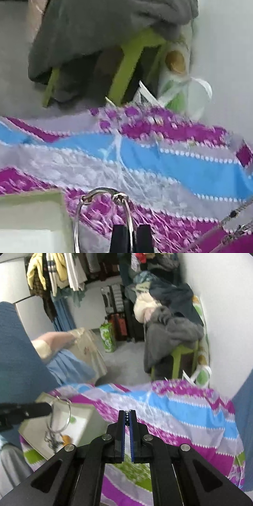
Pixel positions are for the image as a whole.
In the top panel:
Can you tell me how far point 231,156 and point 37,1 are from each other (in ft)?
2.999

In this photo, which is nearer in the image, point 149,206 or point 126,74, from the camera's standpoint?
point 149,206

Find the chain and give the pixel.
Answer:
(229,239)

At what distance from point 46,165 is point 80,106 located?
0.680 meters

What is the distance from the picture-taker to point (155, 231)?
37.7 centimetres

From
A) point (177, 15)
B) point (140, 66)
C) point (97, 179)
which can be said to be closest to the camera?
point (97, 179)

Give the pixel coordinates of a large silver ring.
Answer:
[103,230]

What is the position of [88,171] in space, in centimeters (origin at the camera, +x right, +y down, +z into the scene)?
(-5.1, 6.1, 38.8)

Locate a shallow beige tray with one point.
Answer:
(58, 211)

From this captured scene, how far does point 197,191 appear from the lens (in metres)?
0.448

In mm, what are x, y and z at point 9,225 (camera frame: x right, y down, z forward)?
(-131, 107, 290)

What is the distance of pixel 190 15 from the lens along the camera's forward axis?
66.3 centimetres

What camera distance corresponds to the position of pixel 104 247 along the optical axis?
0.330m

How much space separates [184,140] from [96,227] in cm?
22.5

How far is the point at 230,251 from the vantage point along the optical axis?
1.271 feet

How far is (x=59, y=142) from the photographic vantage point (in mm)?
415

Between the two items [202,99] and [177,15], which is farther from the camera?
[202,99]

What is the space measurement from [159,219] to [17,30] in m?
1.172

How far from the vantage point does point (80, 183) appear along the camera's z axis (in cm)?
37.7

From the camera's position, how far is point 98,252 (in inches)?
12.53
